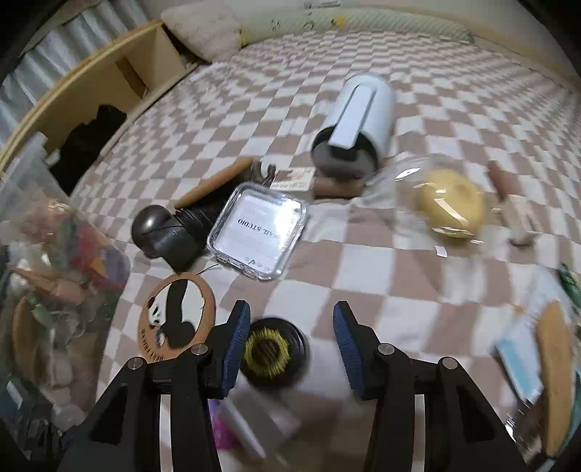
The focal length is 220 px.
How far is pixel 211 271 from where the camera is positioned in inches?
7.61

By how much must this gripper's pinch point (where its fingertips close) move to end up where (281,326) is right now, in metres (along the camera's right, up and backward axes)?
(-0.008, -0.012, -0.008)

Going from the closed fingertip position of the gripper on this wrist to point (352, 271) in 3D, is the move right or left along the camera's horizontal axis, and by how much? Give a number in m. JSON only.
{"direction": "right", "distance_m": 0.042}

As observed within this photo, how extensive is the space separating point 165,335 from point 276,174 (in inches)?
7.12

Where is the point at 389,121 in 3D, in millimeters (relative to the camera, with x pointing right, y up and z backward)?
(94, 124, -175)

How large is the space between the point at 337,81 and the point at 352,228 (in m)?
0.289

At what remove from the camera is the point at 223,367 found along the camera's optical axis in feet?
0.228

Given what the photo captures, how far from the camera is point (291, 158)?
0.233m

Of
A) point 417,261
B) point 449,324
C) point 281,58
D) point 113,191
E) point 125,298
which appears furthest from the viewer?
point 281,58

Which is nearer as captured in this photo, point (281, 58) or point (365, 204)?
point (365, 204)

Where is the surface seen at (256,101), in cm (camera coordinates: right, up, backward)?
(-6.3, 25.7, -32.3)

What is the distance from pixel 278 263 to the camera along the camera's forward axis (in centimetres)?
17.4

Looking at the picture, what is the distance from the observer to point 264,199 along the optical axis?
196 mm

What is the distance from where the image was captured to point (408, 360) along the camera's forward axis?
0.214 feet

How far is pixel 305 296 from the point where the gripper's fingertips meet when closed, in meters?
0.031

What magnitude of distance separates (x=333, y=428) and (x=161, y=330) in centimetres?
15.8

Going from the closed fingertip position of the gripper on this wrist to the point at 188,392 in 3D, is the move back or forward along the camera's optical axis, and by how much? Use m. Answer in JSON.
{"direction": "back", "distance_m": 0.076}

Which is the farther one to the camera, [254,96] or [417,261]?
[254,96]

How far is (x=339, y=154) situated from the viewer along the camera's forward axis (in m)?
0.163

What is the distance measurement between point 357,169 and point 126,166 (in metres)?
0.447

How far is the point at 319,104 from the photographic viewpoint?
27.0 centimetres

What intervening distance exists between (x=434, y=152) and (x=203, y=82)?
613mm

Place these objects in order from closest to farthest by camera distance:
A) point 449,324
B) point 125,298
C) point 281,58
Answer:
1. point 449,324
2. point 125,298
3. point 281,58

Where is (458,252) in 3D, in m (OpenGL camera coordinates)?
(0.123, -0.002, -0.133)

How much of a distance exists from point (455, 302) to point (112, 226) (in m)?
0.436

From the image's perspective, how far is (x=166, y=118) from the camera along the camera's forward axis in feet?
1.310

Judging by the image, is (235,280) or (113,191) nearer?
(235,280)
